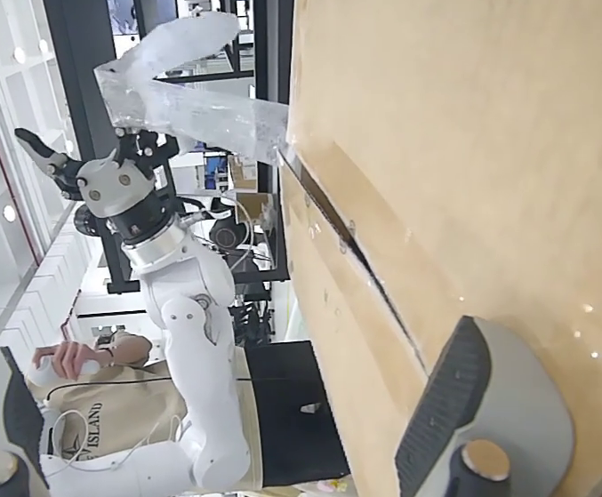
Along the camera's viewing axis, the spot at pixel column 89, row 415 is 82.7 cm out.
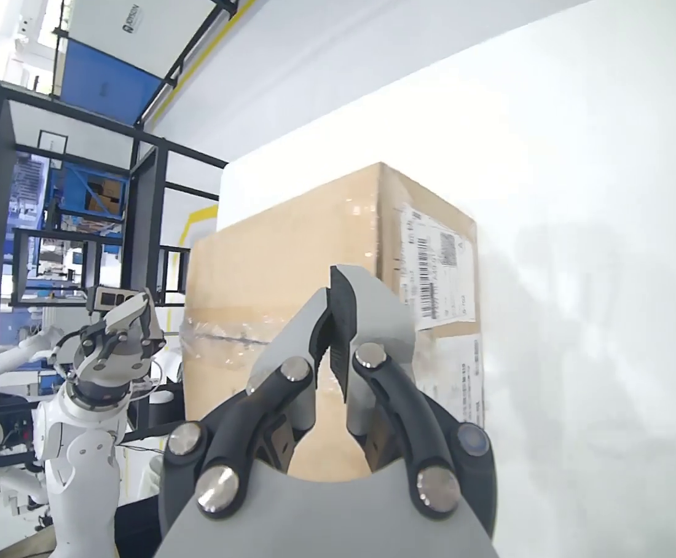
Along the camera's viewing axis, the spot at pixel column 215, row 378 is 32.3 cm out.
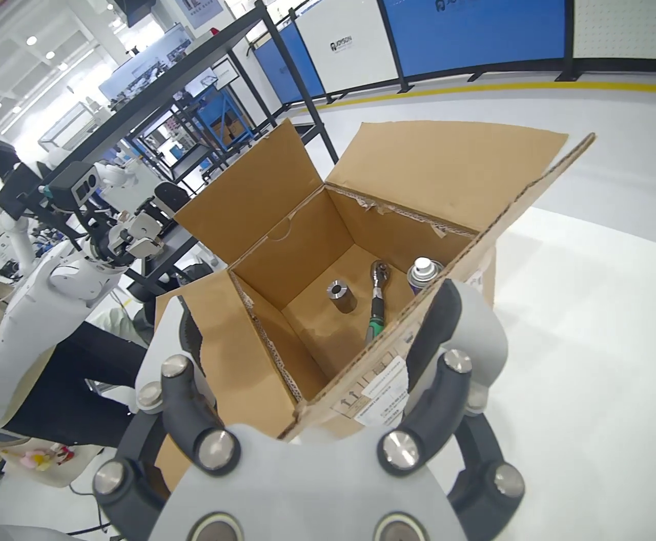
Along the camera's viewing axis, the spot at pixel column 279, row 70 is 338.5 cm out.
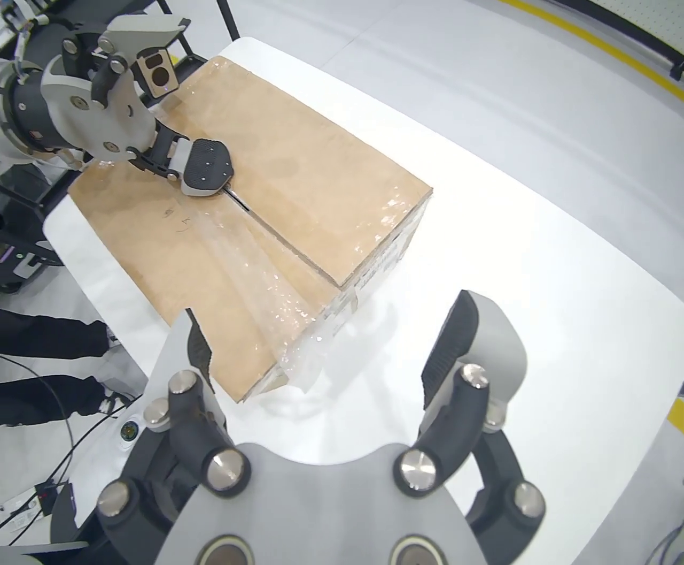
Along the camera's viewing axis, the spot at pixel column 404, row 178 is 22.6 cm out.
